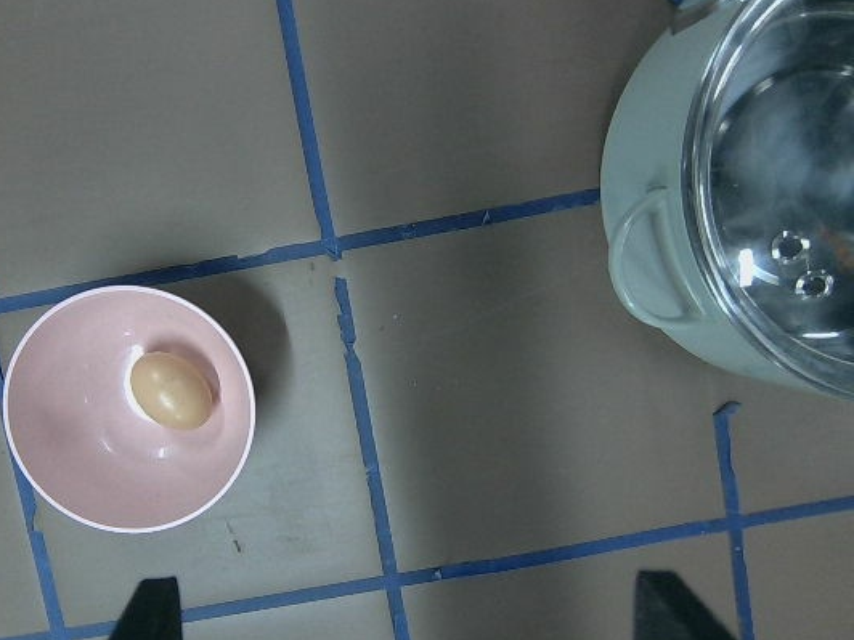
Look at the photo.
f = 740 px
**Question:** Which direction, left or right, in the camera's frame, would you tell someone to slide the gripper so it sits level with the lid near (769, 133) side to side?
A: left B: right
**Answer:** B

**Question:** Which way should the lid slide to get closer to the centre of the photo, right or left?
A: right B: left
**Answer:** B

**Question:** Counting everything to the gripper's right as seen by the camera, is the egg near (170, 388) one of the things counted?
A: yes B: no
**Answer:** B

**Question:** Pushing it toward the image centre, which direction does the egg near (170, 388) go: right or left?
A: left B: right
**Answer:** B

